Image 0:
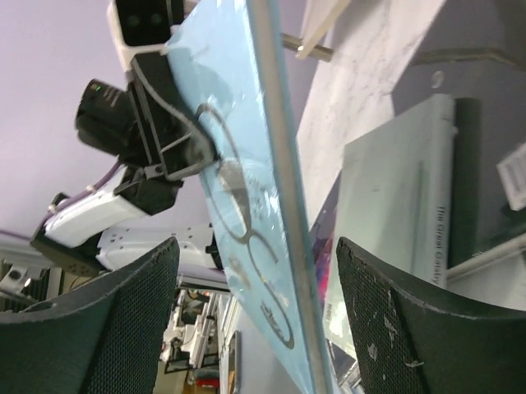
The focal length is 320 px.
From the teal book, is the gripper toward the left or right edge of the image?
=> left
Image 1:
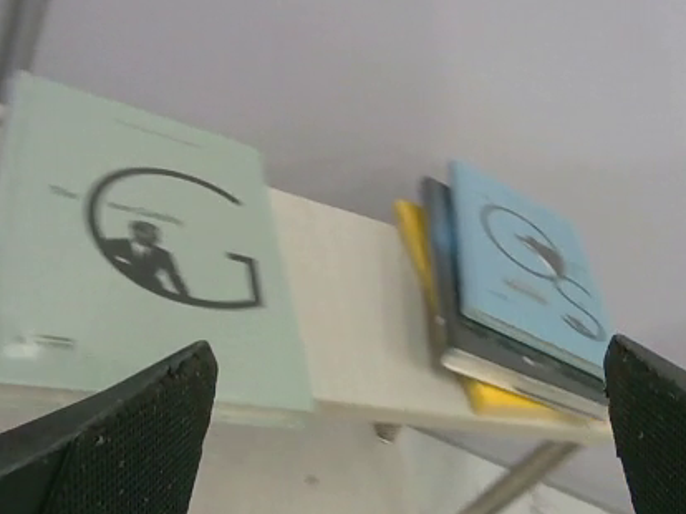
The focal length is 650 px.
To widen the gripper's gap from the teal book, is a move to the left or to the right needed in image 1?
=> right
